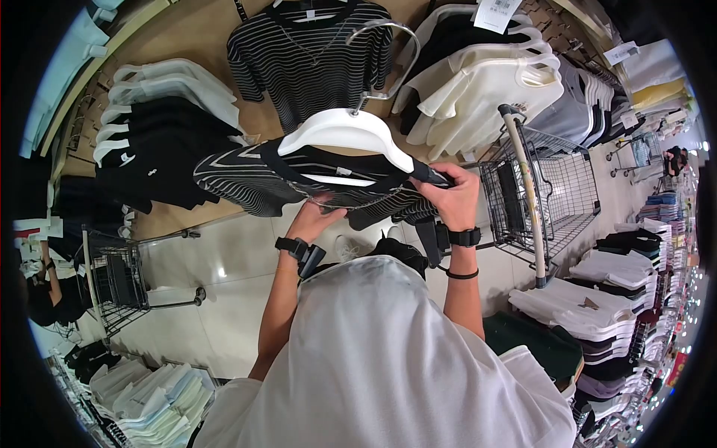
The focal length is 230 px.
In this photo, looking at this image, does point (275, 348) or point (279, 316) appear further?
point (279, 316)

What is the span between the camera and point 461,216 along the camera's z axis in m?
0.299

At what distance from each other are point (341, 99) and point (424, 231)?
0.747 metres

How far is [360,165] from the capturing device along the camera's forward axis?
308 mm

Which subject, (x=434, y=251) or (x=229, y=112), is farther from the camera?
(x=229, y=112)

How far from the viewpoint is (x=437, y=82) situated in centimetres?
59.3

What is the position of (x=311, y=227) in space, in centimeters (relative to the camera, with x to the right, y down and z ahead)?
(-9.7, 1.7, 41.1)

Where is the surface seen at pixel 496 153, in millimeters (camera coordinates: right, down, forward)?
(556, -277, 831)

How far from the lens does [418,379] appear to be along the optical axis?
183 millimetres

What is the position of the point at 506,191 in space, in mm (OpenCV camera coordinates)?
(578, -113, 807)

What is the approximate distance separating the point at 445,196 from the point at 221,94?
0.747 metres

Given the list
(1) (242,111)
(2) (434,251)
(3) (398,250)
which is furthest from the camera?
(1) (242,111)

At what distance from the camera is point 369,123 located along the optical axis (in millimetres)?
203

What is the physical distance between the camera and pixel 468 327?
1.079 ft

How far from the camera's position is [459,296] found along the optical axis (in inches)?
13.21

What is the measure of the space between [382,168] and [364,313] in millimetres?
200

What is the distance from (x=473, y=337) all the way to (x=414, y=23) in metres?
0.880

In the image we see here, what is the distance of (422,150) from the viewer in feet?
4.562

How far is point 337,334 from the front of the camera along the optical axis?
0.263m

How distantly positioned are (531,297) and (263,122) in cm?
164.2

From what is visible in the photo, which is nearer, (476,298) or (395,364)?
(395,364)

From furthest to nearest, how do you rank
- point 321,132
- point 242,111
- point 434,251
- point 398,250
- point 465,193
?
point 242,111 > point 398,250 > point 434,251 > point 465,193 > point 321,132

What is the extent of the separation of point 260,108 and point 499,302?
1946 mm
